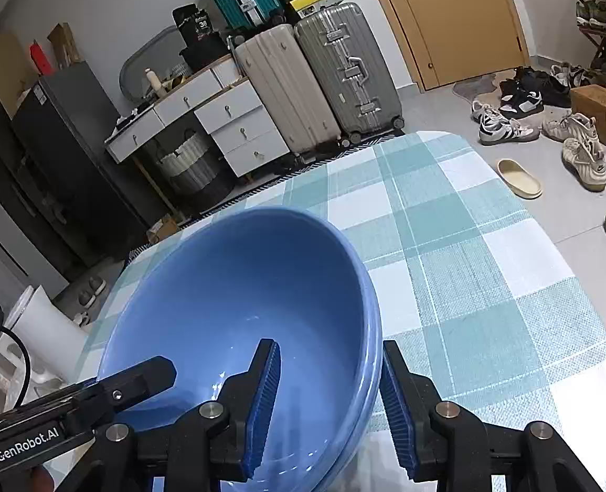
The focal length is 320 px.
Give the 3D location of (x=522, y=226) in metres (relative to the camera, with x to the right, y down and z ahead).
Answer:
(0.212, -0.023, 0.260)

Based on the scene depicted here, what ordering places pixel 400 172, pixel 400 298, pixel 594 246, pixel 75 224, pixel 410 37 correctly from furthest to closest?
pixel 75 224 > pixel 410 37 > pixel 594 246 > pixel 400 172 > pixel 400 298

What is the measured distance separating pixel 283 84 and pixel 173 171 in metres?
0.926

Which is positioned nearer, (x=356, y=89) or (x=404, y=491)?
(x=404, y=491)

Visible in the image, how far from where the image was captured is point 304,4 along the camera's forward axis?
57.13 inches

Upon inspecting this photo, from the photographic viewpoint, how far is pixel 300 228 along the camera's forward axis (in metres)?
0.181

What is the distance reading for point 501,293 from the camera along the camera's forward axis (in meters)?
0.226

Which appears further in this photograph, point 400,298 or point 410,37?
point 410,37

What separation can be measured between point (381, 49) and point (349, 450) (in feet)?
8.084

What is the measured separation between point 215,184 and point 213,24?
109.2 cm

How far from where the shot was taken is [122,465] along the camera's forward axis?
5.1cm

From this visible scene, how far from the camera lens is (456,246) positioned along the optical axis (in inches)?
11.27

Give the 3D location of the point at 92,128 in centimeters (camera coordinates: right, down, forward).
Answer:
(-157.1, -89.3, 189.6)

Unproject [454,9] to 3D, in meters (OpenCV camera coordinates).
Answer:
(1.051, -1.770, 1.680)

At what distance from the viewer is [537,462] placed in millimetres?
45

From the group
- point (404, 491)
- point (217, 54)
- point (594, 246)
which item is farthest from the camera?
point (217, 54)

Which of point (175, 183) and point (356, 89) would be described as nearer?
point (356, 89)

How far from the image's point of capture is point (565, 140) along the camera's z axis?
37.44 inches

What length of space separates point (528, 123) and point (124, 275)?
1.746m

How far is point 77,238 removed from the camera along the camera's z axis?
2.416 m

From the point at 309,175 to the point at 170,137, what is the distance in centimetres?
191.1

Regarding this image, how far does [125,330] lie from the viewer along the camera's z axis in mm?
183

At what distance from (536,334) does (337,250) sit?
17.0 centimetres
